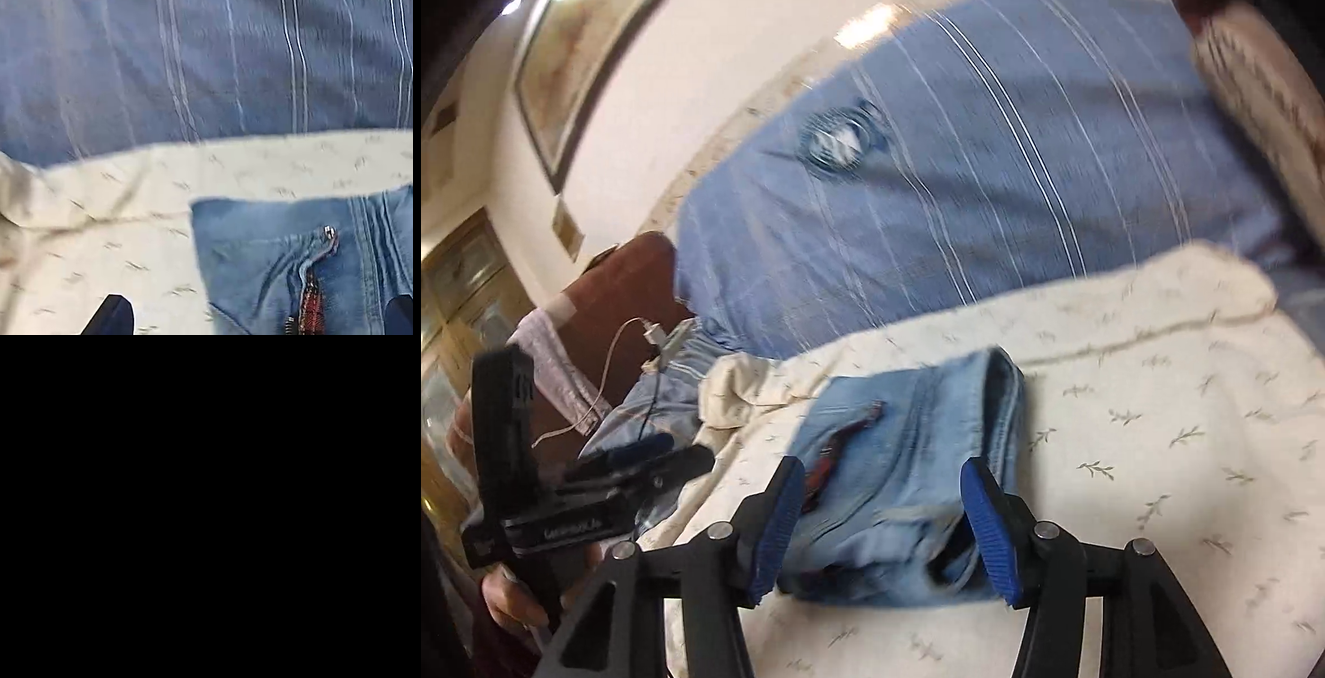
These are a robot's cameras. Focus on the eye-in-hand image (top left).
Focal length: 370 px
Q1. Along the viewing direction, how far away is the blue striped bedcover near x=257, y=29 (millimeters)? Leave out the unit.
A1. 435

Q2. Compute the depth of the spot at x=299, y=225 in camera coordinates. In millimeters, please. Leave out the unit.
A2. 277

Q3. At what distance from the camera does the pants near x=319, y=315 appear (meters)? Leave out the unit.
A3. 0.214

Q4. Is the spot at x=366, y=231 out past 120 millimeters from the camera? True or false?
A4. true

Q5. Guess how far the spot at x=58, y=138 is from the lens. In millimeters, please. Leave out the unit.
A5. 473

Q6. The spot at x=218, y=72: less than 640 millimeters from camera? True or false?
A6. true

